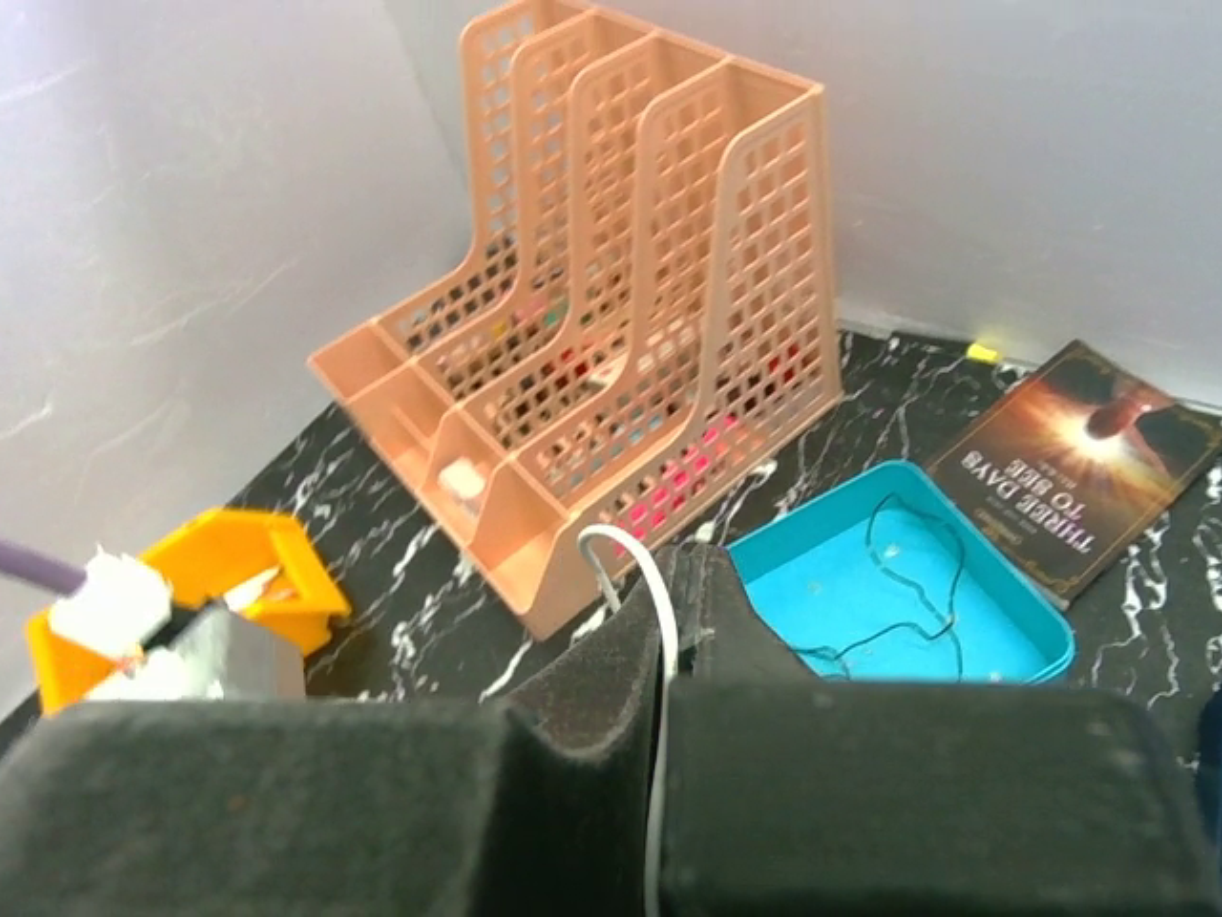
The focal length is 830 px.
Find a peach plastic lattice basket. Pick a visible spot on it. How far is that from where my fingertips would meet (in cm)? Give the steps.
Where the fingertips would meet: pixel (688, 565), depth ≈ 14.9 cm
Peach plastic lattice basket: pixel (655, 191), depth ≈ 56.5 cm
Ahead = object depth − fingertip depth = 56.5 − 14.9 = 41.6 cm
Right of the fingertips ≈ -4.5 cm
Down from the fingertips ≈ -20.5 cm
Straight-line distance = √(ahead² + right² + down²) = √(41.6² + (-4.5)² + (-20.5)²) = 46.6 cm
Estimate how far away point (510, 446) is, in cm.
70.3
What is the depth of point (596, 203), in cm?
63.2
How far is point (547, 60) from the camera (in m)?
0.627
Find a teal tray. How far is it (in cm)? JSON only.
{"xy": [829, 593], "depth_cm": 58.9}
